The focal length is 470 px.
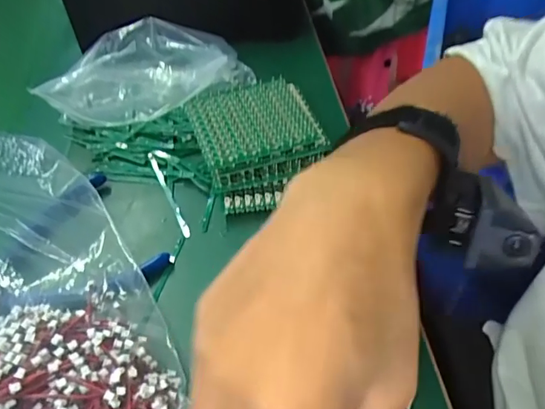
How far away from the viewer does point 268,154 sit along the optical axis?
34.8 cm

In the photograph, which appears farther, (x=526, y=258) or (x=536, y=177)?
(x=536, y=177)

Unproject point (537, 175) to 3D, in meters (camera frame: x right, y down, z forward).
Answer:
(0.174, -0.019, 0.307)

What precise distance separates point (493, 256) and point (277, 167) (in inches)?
7.00

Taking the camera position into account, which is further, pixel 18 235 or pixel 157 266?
pixel 157 266

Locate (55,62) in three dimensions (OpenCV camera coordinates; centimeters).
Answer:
(-24.4, -16.0, 52.5)

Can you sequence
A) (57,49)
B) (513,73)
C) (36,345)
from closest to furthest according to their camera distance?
(36,345)
(513,73)
(57,49)

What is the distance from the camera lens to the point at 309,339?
143 mm

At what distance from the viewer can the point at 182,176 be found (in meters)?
0.377

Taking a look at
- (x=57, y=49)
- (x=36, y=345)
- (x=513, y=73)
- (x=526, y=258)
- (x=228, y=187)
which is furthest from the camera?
(x=57, y=49)

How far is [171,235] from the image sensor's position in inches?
13.53

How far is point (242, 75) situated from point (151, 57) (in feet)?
0.286

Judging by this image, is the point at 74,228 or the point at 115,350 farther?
the point at 74,228

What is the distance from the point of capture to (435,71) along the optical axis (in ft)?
0.992

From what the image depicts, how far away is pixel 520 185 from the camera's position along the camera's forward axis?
32.2cm

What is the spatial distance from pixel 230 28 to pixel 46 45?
0.226 metres

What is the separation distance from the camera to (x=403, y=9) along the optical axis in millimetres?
1078

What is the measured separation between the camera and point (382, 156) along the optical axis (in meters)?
0.202

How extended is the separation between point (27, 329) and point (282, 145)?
0.205 meters

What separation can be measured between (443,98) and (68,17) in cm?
38.1

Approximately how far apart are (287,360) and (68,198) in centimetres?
24.4

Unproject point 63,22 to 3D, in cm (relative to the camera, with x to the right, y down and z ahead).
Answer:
(-21.5, -18.7, 48.1)

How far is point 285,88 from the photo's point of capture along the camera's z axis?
391 mm
